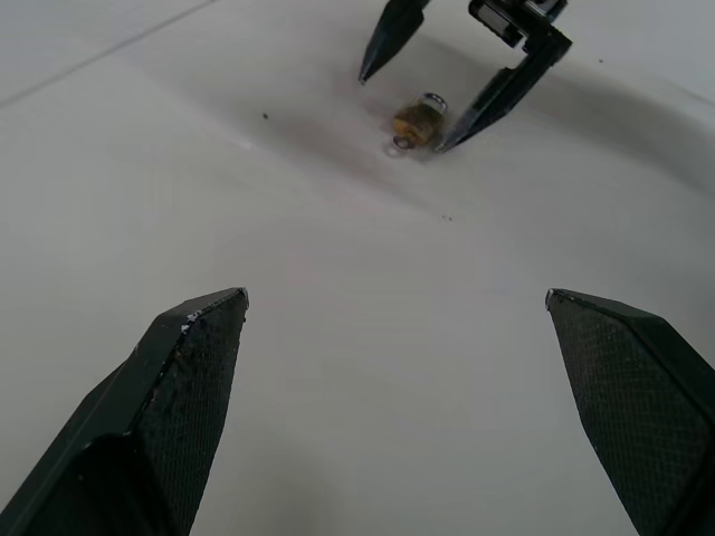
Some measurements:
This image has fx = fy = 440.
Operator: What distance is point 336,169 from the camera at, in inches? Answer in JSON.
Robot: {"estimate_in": 9}
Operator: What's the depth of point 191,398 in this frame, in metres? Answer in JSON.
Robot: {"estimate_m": 0.07}
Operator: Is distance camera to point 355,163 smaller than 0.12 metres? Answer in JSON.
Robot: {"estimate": false}
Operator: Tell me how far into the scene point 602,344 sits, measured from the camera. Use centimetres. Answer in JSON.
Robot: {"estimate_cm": 8}
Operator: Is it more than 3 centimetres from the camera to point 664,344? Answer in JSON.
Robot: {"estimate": true}
